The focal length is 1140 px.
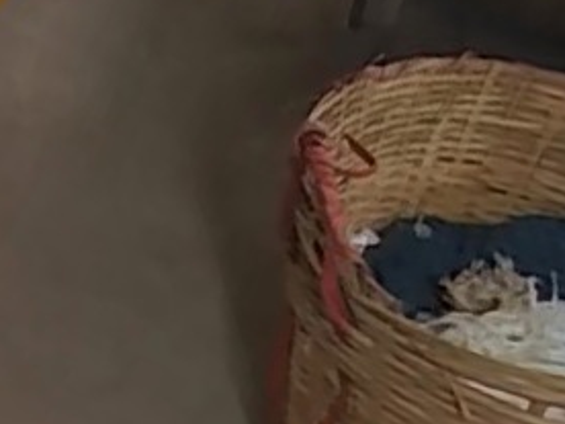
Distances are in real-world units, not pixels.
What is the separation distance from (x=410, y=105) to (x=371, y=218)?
19.5 centimetres

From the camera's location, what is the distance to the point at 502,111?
182.2 centimetres

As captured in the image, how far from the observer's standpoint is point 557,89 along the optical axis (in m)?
1.78

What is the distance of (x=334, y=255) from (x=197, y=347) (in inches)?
32.44

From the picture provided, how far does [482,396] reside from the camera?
1231 mm

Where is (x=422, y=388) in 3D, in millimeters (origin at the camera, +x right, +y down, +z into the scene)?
(153, 195, 1263)

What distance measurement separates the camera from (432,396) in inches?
49.88

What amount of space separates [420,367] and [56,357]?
0.94 m

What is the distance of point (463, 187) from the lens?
6.233ft

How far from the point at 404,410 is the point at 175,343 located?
2.648 ft

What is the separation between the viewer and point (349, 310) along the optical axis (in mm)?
1283

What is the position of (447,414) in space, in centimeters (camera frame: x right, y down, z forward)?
(18.0, 22.4, 126.4)

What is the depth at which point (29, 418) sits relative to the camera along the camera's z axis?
1.83 metres

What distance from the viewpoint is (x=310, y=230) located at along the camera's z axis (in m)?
1.34

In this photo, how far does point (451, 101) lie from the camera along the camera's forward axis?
70.88 inches

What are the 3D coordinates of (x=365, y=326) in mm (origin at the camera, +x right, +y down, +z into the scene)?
(91, 129, 1277)
